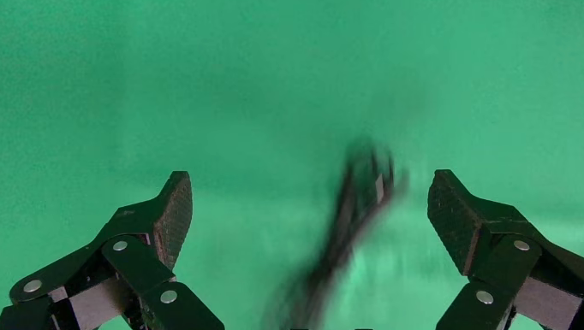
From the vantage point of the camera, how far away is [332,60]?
8.94 inches

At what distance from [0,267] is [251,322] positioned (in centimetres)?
15.8

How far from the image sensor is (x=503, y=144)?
0.251 meters

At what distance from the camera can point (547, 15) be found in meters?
0.239

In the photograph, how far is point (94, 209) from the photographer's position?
0.225 metres

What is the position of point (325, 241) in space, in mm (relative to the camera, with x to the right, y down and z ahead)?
(22, 51, 248)

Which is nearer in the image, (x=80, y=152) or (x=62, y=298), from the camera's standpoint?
(x=62, y=298)

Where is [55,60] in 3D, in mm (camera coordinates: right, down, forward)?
(-132, -58, 205)

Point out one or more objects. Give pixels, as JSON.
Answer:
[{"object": "power cord", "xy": [346, 220]}]

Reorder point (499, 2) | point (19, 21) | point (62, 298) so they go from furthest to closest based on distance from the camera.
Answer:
point (499, 2) → point (19, 21) → point (62, 298)

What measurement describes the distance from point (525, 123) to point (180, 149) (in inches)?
8.89

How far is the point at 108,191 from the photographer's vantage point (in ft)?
0.735

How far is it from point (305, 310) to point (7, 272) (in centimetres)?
18.8

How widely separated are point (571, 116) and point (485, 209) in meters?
0.192

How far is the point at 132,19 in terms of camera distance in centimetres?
20.6

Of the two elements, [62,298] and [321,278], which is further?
[321,278]

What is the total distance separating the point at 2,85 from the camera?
0.666 feet

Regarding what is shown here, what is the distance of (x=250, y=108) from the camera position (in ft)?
0.741
